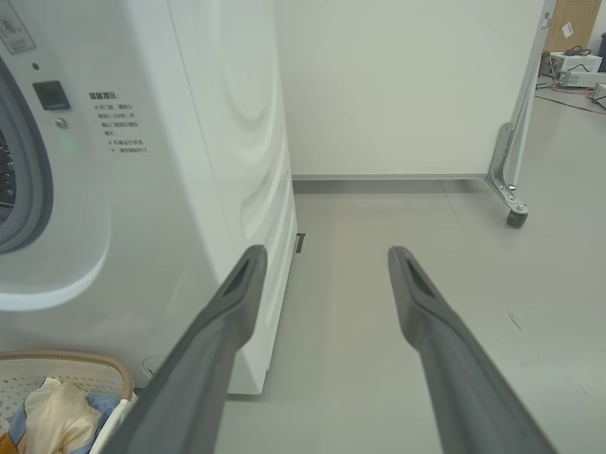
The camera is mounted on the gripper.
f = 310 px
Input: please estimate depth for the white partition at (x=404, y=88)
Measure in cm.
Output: ~76 centimeters
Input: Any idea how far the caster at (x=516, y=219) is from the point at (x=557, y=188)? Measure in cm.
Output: ~31 centimeters
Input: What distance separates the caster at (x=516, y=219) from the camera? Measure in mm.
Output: ~773 millimeters
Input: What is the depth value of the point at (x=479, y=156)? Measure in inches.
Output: ~33 inches
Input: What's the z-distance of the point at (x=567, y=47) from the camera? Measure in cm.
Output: ~211 centimeters
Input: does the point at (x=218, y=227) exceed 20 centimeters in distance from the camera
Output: yep
